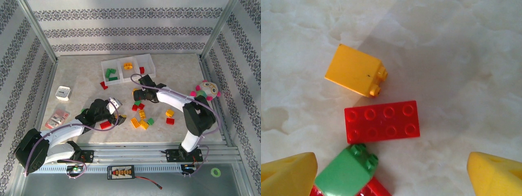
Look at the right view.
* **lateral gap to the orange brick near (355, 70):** 3 cm to the left
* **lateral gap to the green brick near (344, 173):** 4 cm to the left
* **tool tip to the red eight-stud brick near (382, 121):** 5 cm
